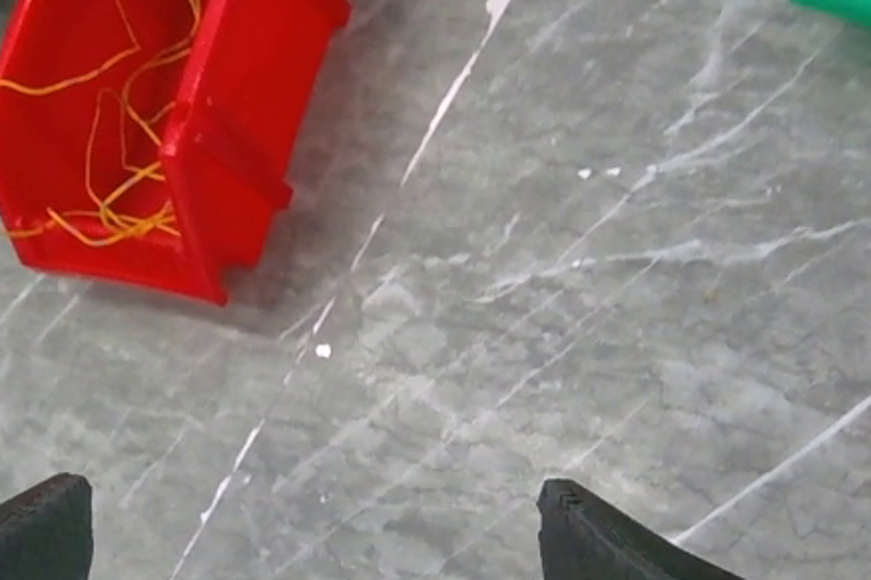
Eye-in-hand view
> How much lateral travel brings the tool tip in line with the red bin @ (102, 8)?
left 0.109 meters
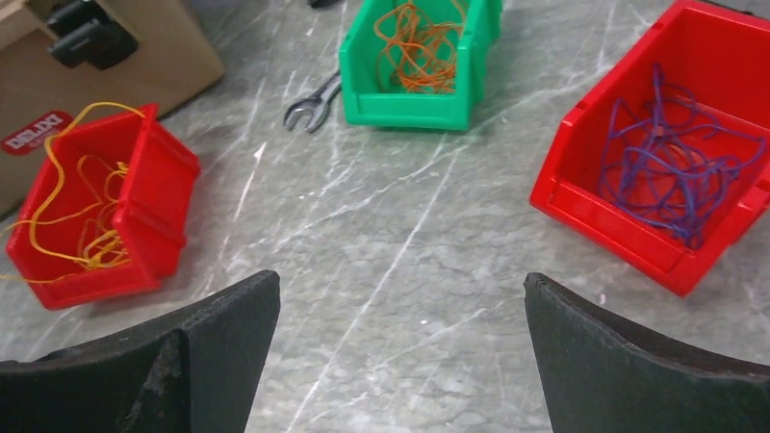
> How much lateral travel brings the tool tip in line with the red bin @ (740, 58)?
right 0.237 meters
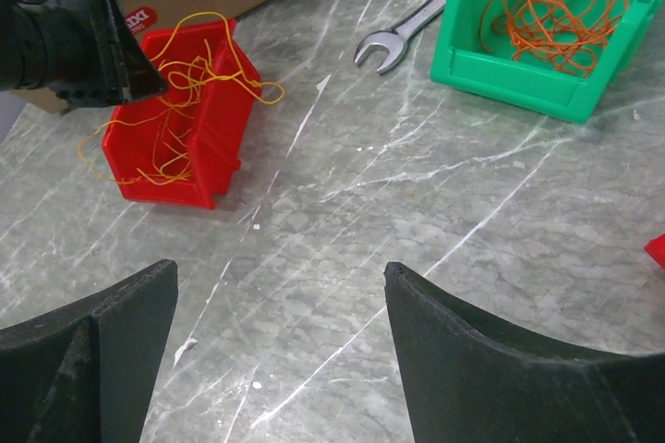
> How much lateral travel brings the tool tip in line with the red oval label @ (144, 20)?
left 0.174 meters
